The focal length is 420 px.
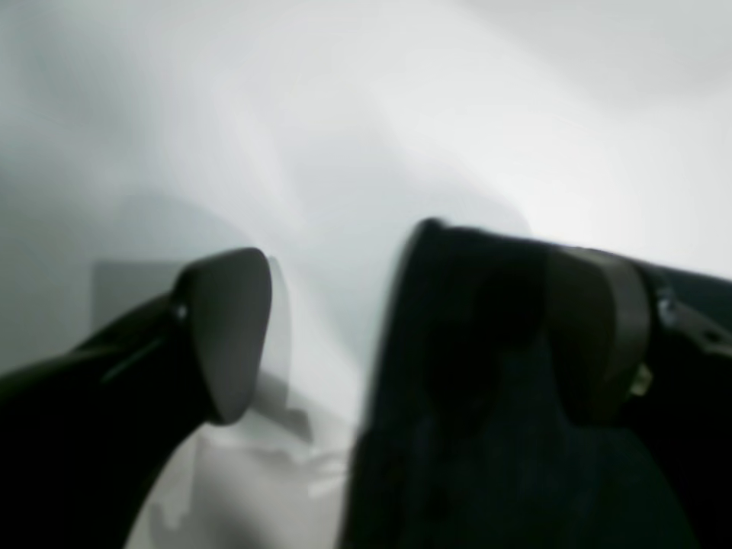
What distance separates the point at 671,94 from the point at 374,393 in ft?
0.454

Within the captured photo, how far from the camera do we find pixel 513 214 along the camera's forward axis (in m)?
0.130

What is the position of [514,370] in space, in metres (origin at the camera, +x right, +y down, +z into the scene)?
(0.047, 0.030, 0.126)

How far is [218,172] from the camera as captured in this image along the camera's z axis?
13.6 centimetres

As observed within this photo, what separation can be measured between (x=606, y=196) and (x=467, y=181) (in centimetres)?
4.7

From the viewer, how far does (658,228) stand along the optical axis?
0.418ft

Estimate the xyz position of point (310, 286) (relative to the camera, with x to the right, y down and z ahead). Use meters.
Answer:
(-0.017, 0.004, 0.136)

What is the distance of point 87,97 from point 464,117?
11.6 cm

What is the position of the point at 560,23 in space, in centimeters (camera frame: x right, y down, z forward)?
(6.2, -8.0, 12.6)

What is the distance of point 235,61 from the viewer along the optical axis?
0.133 metres

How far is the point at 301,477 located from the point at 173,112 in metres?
0.124

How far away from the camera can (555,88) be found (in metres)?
0.127

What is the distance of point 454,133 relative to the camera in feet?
0.427

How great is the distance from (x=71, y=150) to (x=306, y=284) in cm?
8.2

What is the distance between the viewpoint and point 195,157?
13.6 cm

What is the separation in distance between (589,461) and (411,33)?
0.476ft

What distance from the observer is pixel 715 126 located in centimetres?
12.5

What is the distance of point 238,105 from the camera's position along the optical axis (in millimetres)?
134
